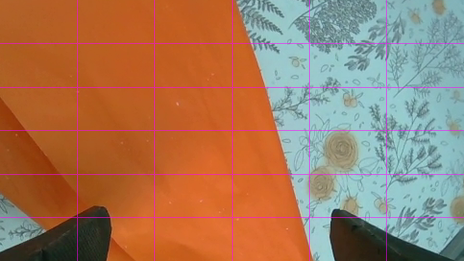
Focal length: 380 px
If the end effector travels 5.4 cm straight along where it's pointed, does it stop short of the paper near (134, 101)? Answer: Yes.
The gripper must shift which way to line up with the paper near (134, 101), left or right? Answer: left
